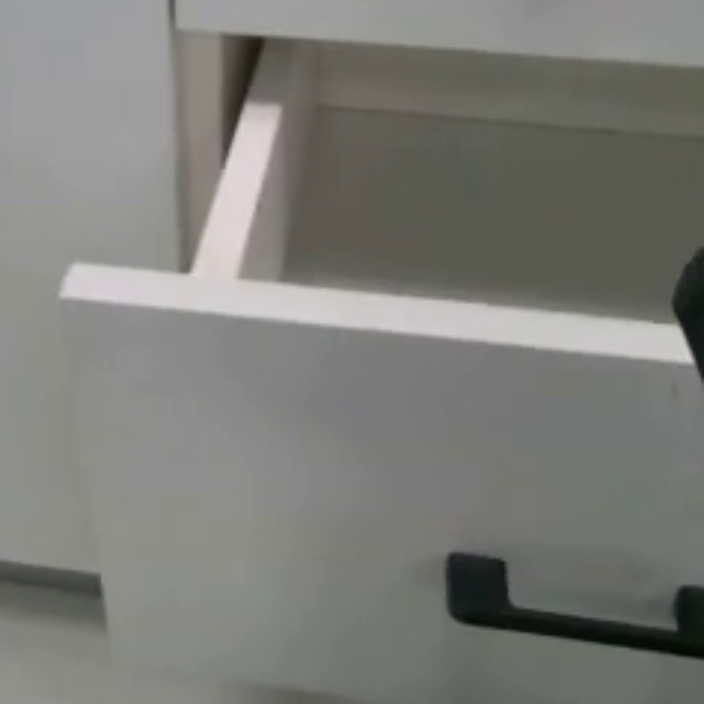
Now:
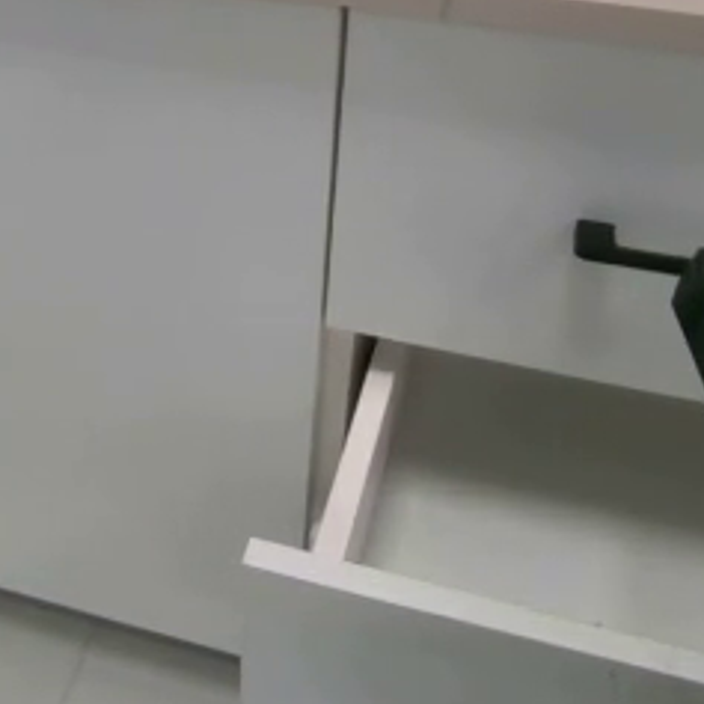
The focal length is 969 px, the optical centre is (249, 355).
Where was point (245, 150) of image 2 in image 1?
out of view
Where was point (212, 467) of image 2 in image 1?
[53, 295]
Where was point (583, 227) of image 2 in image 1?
out of view
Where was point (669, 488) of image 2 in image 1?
[648, 273]
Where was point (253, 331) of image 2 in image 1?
[78, 55]
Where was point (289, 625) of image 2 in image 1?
[147, 402]
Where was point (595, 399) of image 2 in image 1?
[541, 189]
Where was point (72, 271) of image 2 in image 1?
out of view
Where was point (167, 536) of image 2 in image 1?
[11, 413]
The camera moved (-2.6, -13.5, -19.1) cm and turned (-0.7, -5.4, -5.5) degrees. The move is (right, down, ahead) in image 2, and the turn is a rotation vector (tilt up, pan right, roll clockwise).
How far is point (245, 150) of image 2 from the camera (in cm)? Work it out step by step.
Same point in image 1: out of view, so can't triangulate
Depth ≈ 55.4 cm
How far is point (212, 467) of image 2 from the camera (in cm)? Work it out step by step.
Same point in image 1: (53, 295)
Lens distortion: small
With the camera's turn undone = (53, 295) rotated by (0.7, 5.4, 5.5) degrees = (153, 270)
Shift in y = 270 - 467 = -197 px
Pixels from centre = 270 - 355 = -85 px
Depth = (focal length × move down - pixels from centre × move ahead) / shift = (969 × (-13.5) - (-85) × (-19.1)) / (-197) = (-13081.5 - 1623.5) / (-197) = -14705 / (-197) = 74.6 cm
